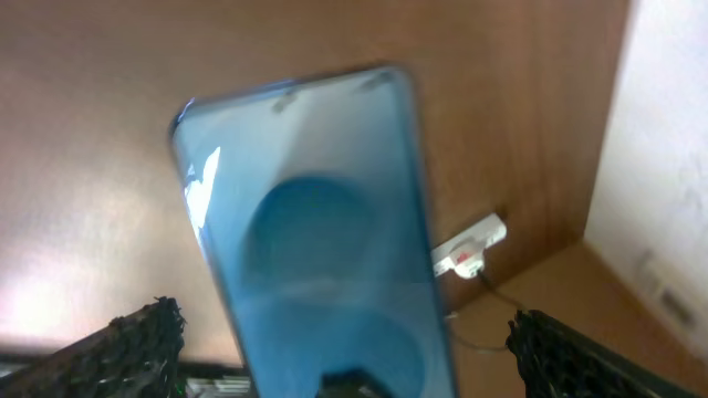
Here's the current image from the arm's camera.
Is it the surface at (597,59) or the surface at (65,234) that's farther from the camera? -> the surface at (597,59)
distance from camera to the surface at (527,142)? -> 46.3 centimeters
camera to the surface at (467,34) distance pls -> 30.5 centimeters
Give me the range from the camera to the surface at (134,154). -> 27.2 centimeters
